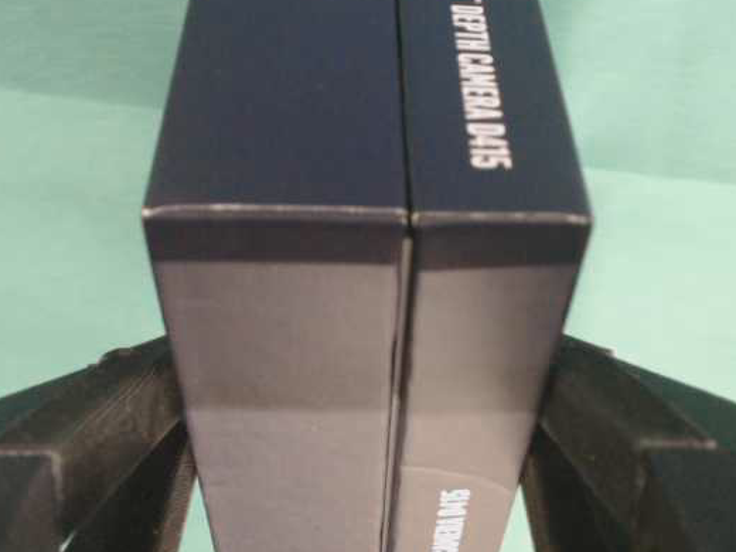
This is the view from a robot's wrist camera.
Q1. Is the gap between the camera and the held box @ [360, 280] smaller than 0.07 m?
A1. Nope

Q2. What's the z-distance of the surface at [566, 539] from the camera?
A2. Approximately 0.126 m

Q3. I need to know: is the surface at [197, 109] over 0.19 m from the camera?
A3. Nope

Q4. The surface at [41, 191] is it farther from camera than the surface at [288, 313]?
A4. Yep

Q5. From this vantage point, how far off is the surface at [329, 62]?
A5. Approximately 0.115 m

